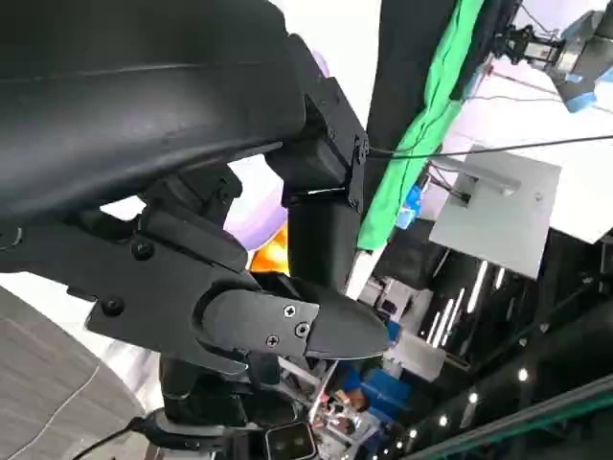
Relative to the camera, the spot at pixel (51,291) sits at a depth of 0.21 m.
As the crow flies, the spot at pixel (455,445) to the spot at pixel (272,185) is 3.85 m.
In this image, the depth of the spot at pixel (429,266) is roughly 1.75 m.
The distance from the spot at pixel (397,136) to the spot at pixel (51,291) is 0.60 m.
